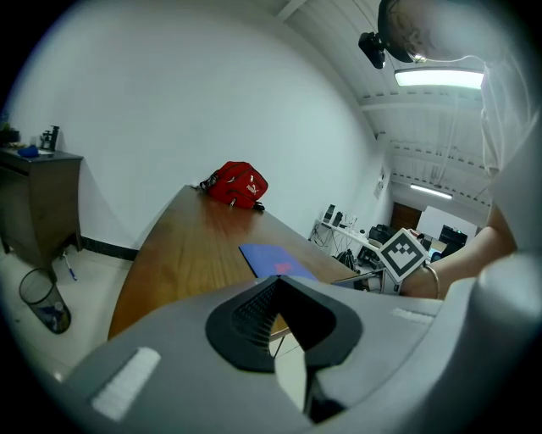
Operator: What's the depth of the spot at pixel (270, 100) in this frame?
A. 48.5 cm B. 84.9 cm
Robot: B. 84.9 cm
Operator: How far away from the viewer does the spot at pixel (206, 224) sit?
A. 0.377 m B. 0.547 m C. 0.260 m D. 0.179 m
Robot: A. 0.377 m
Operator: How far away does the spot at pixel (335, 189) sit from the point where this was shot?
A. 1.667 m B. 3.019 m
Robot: A. 1.667 m
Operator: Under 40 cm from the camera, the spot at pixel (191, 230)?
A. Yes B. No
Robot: A. Yes
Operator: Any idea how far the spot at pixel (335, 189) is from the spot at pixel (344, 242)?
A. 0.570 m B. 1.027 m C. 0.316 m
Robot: B. 1.027 m
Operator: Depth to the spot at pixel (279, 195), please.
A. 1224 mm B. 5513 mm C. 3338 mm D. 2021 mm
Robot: A. 1224 mm
